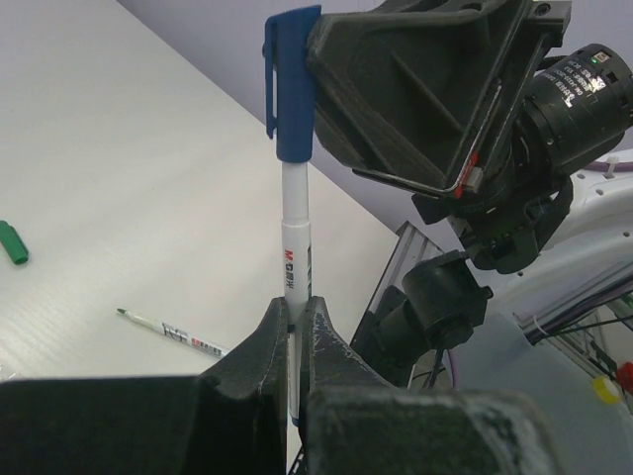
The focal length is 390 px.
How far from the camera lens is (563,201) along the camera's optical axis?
10.74 inches

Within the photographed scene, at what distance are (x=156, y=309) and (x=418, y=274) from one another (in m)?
0.266

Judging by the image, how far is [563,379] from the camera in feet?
2.226

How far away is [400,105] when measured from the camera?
13.3cm

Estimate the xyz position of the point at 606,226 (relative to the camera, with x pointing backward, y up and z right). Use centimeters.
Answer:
(-33.6, 1.3, 25.2)

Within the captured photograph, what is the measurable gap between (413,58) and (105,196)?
0.383 meters

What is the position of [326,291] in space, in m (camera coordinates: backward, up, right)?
(-0.503, -0.066, 0.007)

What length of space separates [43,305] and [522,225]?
37.3 centimetres

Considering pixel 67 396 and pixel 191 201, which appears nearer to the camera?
pixel 67 396

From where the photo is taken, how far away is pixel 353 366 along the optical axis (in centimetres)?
8.5

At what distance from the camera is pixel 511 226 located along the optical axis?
0.265 metres

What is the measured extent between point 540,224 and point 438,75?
7.14 inches

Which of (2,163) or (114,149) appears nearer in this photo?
(2,163)

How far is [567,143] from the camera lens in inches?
8.49

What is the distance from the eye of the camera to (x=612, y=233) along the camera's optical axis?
371 millimetres

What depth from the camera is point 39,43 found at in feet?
1.657

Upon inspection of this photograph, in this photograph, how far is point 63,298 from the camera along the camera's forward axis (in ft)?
1.053

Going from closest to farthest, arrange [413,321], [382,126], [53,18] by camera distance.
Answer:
[382,126] → [413,321] → [53,18]

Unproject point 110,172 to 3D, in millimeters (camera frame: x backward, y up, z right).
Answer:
(-433, 77, -240)

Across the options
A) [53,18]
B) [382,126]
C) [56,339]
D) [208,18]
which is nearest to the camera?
[382,126]

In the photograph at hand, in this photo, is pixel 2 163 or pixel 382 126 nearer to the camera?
pixel 382 126

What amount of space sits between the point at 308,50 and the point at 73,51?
591 mm

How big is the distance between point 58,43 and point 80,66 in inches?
1.99
